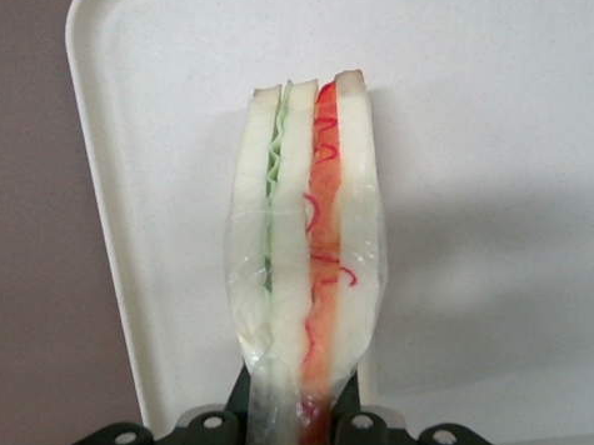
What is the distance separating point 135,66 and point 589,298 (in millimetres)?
238

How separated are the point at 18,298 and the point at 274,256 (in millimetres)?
174

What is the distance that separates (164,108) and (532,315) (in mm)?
199

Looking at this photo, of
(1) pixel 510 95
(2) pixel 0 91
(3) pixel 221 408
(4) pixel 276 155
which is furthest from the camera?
(2) pixel 0 91

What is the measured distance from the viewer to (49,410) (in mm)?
261

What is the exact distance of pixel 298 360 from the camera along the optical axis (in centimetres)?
13.1

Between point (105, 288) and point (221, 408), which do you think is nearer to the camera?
point (221, 408)

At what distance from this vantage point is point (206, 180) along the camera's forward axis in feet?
0.751

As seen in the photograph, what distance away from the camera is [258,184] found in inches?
5.91

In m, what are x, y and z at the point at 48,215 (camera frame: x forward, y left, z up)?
(0.243, 0.119, 0.003)

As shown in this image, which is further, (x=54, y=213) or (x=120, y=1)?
(x=54, y=213)

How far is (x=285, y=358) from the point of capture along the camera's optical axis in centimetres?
13.2

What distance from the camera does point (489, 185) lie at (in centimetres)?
21.7

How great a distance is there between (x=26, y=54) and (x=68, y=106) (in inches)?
1.12

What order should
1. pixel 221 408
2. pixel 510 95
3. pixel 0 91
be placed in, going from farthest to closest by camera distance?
pixel 0 91, pixel 510 95, pixel 221 408

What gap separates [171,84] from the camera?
0.731ft

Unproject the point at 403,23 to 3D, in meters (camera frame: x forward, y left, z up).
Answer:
(0.209, -0.047, 0.087)

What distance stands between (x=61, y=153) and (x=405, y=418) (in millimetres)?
210

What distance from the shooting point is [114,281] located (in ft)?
0.771

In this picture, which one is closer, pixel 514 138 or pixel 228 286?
pixel 228 286

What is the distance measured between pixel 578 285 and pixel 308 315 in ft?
0.517

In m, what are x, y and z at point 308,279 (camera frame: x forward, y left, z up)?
(0.138, -0.003, -0.016)

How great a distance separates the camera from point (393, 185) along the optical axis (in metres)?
0.221
